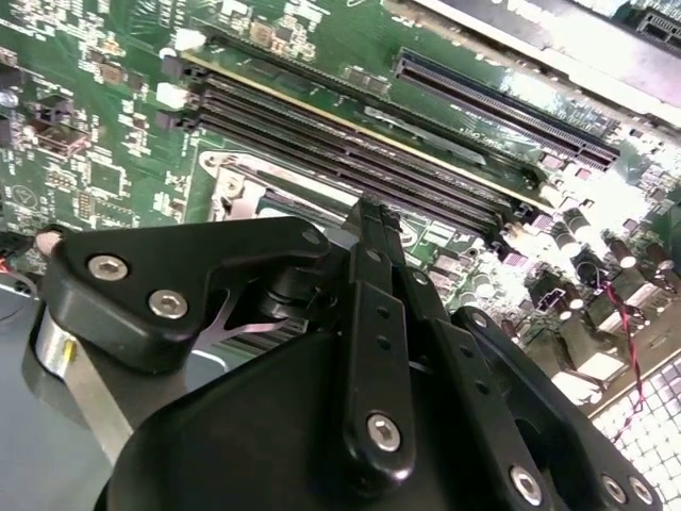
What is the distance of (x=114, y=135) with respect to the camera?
182 mm

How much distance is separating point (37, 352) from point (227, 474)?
49mm

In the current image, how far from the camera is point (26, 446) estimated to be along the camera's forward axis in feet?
0.603

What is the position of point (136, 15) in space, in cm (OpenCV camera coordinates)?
(-7.4, -8.7, 15.3)

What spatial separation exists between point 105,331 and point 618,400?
0.215 metres

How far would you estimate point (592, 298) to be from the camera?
0.205 meters

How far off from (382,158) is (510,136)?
50mm

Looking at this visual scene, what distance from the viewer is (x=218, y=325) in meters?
0.096

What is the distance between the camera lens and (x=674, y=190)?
171 mm

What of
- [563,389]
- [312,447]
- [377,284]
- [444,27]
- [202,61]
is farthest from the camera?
[563,389]

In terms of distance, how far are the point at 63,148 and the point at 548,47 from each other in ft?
0.590

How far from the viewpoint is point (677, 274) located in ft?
0.591

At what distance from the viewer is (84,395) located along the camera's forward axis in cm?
7.1

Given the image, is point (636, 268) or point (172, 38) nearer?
point (172, 38)

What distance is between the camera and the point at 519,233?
169 millimetres

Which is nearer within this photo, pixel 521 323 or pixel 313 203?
pixel 313 203

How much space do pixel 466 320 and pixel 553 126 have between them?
0.278 feet

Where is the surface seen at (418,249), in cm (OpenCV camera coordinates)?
(3.8, -0.2, 19.9)

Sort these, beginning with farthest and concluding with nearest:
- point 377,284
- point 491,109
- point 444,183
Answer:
point 444,183
point 491,109
point 377,284

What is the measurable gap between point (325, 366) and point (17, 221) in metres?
0.217

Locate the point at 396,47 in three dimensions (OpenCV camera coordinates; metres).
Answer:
(0.021, -0.074, 0.150)

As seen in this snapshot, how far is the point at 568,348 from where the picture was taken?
20.6 centimetres

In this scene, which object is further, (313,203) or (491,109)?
(313,203)
